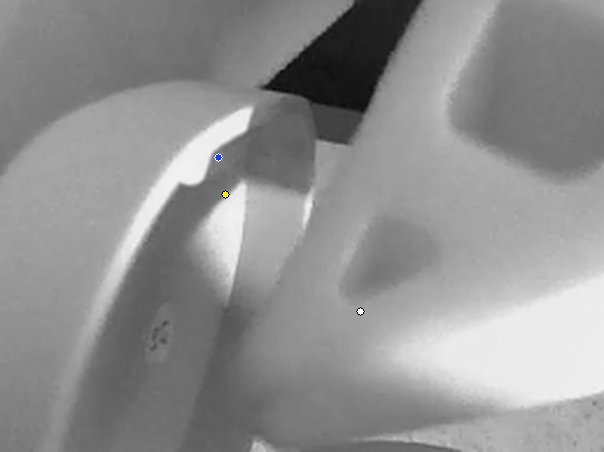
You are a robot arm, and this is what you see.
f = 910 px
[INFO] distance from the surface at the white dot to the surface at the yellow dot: 1.5 cm
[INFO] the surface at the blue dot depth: 6.0 cm
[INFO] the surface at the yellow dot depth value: 6.4 cm
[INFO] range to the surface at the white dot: 5.5 cm
